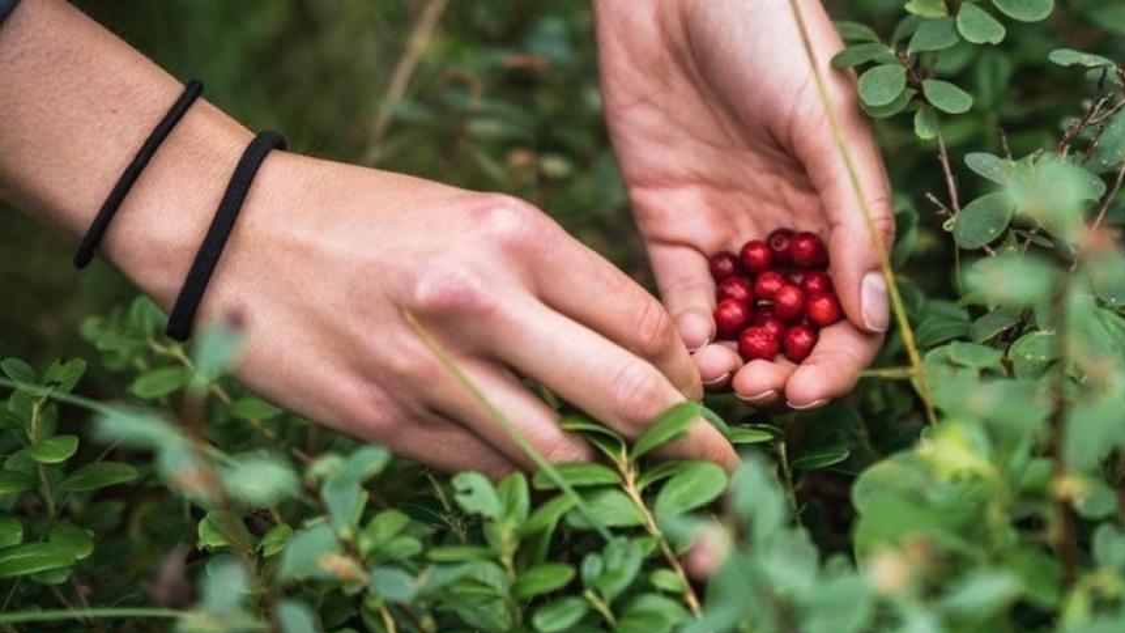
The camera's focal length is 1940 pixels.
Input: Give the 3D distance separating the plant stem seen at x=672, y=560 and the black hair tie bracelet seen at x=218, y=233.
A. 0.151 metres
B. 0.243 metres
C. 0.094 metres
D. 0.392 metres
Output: A
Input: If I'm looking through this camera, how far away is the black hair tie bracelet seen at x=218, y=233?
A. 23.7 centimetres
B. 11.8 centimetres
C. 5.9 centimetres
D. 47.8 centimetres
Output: D
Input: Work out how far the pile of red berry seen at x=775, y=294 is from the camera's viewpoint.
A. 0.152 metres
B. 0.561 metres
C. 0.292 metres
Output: B
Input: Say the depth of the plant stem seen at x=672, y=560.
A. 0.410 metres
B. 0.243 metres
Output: A
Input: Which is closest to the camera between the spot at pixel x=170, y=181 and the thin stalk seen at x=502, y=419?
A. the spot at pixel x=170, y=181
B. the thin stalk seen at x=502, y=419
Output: B
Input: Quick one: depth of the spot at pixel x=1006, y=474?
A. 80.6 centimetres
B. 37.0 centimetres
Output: B
